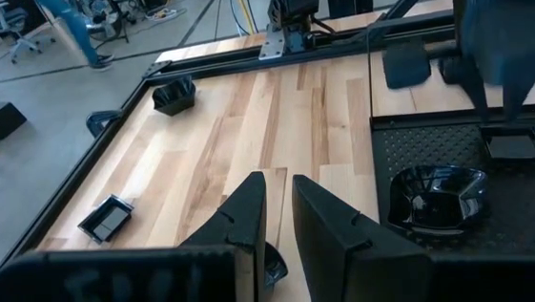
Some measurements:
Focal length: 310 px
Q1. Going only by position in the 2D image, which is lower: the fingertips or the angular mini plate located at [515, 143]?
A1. the fingertips

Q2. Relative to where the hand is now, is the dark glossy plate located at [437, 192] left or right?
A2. right

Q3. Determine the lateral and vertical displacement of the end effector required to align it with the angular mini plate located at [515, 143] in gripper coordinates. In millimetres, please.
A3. right 298, then down 79

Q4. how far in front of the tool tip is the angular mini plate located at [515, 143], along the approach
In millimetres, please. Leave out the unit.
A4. 237

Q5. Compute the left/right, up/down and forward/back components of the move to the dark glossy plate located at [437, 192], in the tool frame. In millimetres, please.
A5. right 187, then down 117, then forward 191

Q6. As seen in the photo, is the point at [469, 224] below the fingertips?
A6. yes

